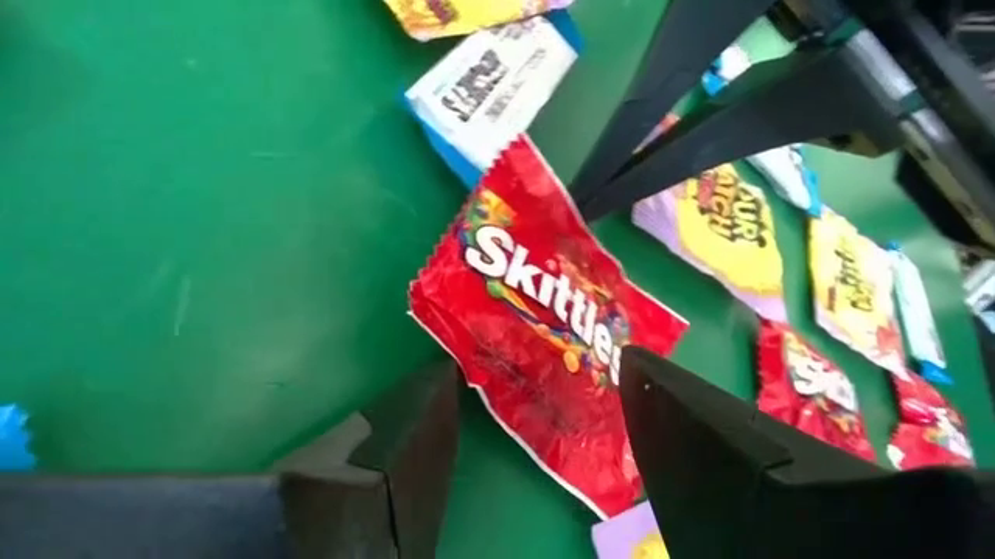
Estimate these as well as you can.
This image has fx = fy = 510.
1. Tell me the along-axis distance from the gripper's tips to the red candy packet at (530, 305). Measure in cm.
~0.8 cm.
